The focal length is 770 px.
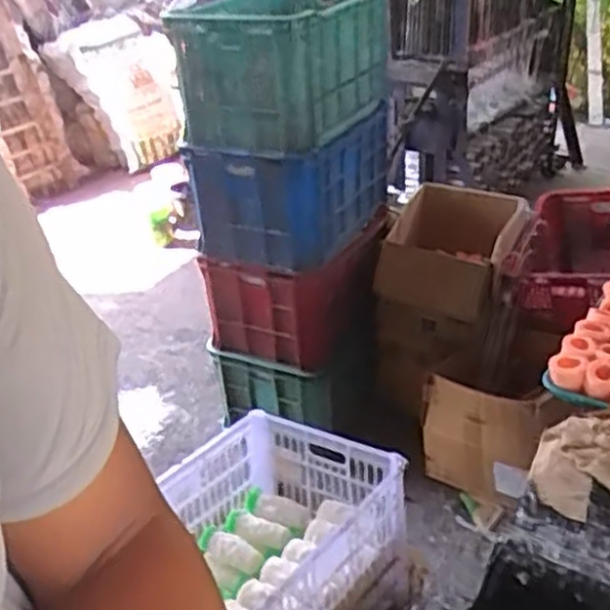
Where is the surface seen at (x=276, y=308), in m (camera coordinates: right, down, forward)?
(-0.066, 0.009, 1.788)

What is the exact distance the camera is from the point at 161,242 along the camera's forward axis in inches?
113.78

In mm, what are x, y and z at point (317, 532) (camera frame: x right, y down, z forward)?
(19, 334, 1126)

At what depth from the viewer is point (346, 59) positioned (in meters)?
1.637

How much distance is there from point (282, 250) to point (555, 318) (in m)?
0.679

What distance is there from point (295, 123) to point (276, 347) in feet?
1.806

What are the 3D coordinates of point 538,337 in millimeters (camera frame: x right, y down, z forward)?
(549, 76, 1815)

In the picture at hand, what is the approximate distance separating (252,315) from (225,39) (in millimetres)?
629

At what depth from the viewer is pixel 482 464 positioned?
1.698 metres

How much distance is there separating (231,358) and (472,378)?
0.592 m

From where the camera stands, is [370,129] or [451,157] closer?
[370,129]

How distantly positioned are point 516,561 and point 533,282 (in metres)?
1.053

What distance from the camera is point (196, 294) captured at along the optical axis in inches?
104.34

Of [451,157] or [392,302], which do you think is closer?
[392,302]

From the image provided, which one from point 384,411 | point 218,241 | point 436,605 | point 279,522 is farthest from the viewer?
point 384,411

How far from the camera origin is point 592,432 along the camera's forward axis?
38.79 inches

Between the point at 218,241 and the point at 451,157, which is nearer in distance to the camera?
the point at 218,241

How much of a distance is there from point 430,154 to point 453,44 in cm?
41.2

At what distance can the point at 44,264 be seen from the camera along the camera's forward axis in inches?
13.00

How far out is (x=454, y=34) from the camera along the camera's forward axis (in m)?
2.359

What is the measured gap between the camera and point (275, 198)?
5.335ft

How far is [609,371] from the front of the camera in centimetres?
106.2

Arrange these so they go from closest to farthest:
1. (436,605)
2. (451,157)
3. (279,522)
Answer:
1. (279,522)
2. (436,605)
3. (451,157)
